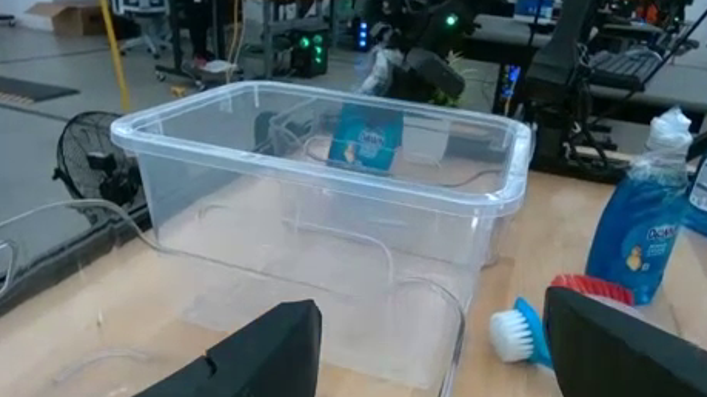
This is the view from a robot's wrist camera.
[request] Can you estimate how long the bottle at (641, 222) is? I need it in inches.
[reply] 6 inches
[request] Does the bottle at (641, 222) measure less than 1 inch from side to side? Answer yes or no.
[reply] no
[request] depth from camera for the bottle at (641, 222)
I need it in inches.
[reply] 16 inches
